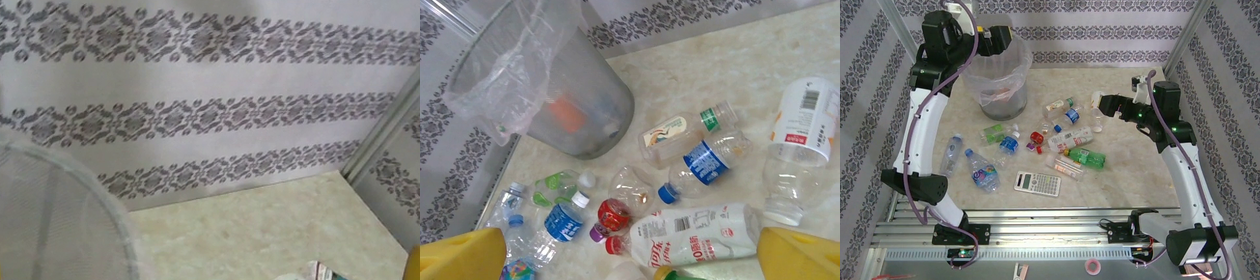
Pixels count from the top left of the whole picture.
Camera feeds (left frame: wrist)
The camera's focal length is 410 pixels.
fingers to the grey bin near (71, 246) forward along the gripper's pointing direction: 8.7 inches.
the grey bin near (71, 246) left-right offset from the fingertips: Left by 4.8 inches.
